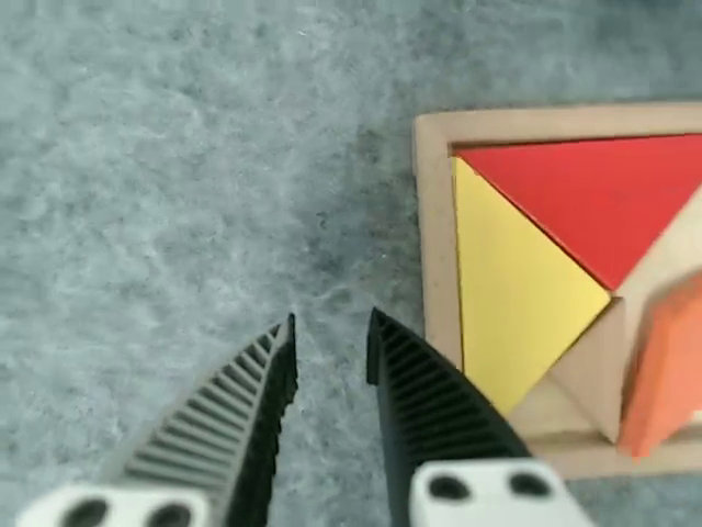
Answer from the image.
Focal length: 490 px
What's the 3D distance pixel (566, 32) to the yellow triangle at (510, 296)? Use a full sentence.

The distance from pixel (566, 32) to the yellow triangle at (510, 296) is 9.4 cm.

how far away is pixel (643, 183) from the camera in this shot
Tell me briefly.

Pixel (643, 183) has a depth from the camera of 16.3 cm.

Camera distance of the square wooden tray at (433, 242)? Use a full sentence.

The image puts the square wooden tray at (433, 242) at a depth of 16.3 cm.

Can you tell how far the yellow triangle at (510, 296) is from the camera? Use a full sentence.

The range from the camera to the yellow triangle at (510, 296) is 16.1 cm.

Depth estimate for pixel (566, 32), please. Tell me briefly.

From the lens, pixel (566, 32) is about 17.1 cm away.

